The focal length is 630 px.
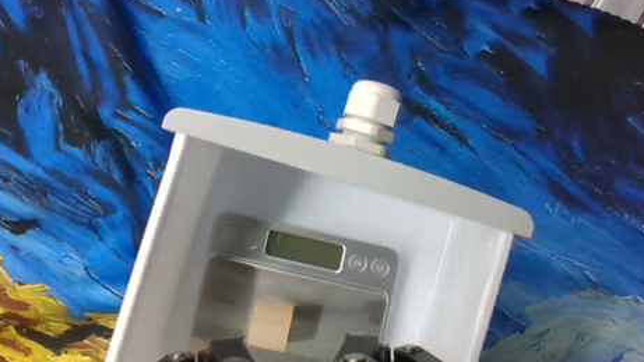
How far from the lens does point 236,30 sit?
1.518 ft

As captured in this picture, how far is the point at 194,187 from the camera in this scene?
1.044ft

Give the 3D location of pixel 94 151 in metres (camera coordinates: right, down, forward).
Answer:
(-0.167, -0.022, 0.459)

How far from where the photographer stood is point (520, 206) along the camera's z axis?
462mm

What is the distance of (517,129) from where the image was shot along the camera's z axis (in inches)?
18.23

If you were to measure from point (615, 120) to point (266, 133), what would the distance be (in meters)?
0.303

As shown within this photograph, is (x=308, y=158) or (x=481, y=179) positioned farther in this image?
(x=481, y=179)

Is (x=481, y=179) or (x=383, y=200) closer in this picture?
(x=383, y=200)

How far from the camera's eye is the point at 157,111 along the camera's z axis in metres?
0.449

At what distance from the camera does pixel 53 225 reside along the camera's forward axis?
46.2 centimetres

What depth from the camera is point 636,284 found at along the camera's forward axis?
0.463m

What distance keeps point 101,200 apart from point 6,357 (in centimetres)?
13.5

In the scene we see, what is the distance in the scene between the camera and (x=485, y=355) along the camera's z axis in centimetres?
46.1

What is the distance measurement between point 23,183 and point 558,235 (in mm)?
392

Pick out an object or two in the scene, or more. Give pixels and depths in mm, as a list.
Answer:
- small tan block (270, 324): 334 mm

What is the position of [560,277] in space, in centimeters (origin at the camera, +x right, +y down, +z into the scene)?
(17.2, 6.9, 46.2)

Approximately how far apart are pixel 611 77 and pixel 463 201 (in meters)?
0.252

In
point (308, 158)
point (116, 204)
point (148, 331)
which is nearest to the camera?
point (308, 158)
